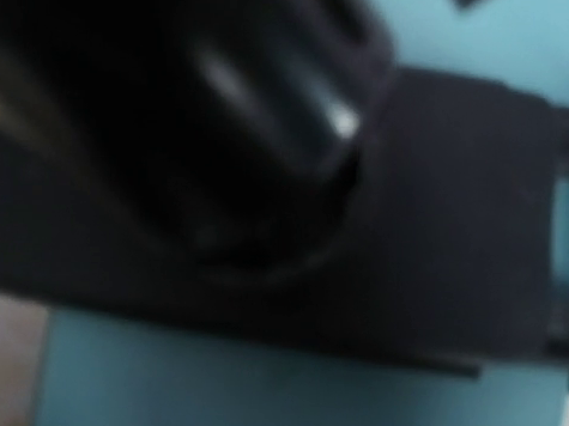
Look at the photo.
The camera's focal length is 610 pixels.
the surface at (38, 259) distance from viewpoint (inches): 3
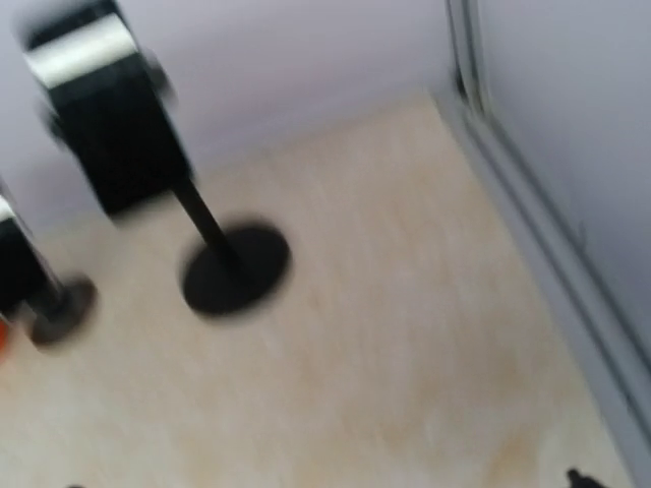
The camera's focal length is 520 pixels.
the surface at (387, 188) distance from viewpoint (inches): 20
